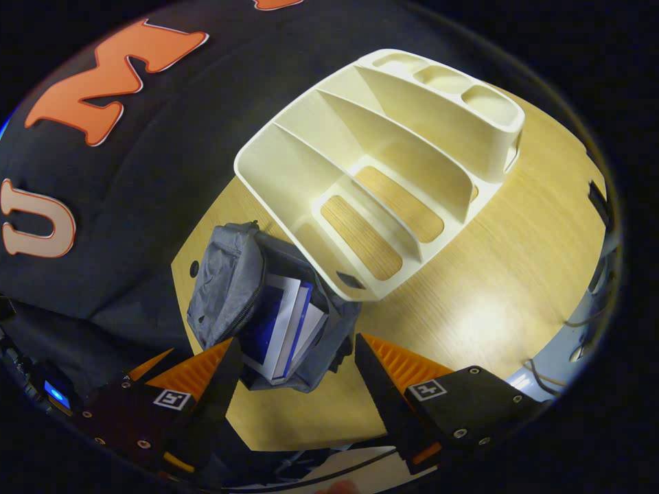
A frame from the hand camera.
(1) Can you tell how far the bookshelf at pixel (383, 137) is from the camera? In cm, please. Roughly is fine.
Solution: Roughly 23 centimetres.
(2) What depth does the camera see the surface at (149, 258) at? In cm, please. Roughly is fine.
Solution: Close to 52 centimetres.
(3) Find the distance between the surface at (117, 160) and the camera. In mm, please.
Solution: 267 millimetres.
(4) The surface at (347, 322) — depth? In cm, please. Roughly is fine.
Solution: Close to 27 centimetres.
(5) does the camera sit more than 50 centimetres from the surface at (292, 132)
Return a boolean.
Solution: false
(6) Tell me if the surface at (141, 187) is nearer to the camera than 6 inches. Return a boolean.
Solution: false
